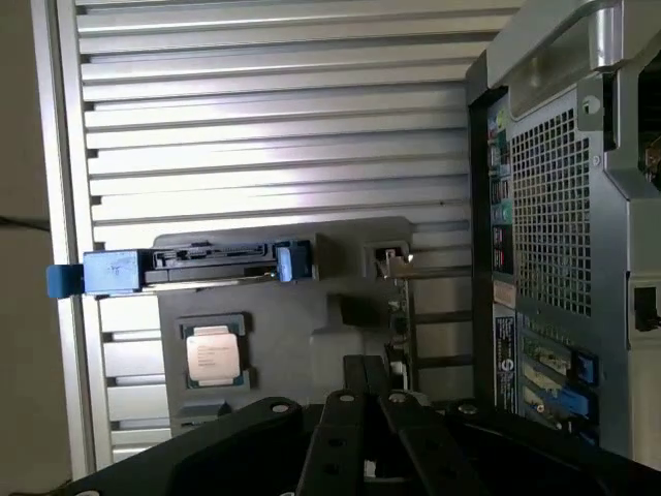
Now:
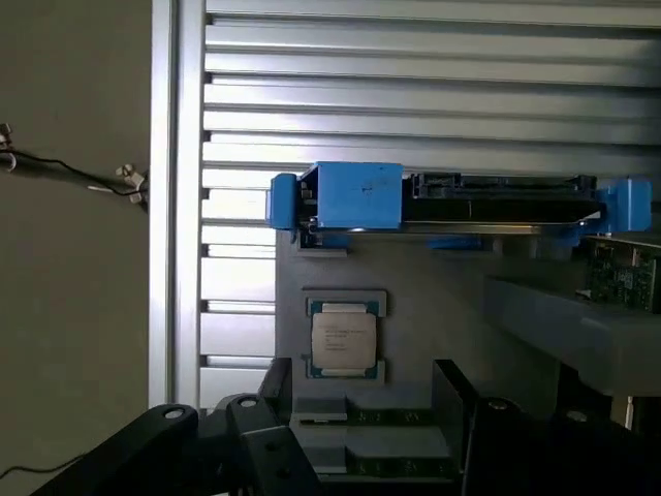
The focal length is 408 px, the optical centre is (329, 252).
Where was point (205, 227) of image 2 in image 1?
hidden
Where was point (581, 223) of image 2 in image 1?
[272, 275]
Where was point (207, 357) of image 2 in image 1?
[115, 378]
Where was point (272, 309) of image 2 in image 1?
[160, 335]
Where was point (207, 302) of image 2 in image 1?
[110, 333]
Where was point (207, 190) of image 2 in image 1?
[101, 243]
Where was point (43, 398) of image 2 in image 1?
[34, 426]
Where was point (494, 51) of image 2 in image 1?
[319, 110]
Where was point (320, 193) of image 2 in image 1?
[85, 273]
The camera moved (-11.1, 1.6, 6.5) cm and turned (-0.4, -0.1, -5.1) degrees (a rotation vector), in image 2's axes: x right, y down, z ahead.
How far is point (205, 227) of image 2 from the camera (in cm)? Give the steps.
In image 1: hidden, so can't triangulate
Estimated depth: about 28.3 cm
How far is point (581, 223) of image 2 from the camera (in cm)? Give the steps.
In image 1: (272, 275)
Lens distortion: small
Without the rotation = (272, 275) rotated by (0.4, 0.1, 5.1) degrees = (271, 267)
Parallax in x = 271 - 581 = -310 px
Pixels from centre = 271 - 329 = -58 px
Depth = (focal length * move right - pixels from centre * move ahead) / parallax = (408 * (-11.1) - (-58) * 6.5) / (-310) = (-4528.8 - (-377)) / (-310) = -4151.8 / (-310) = 13.4 cm
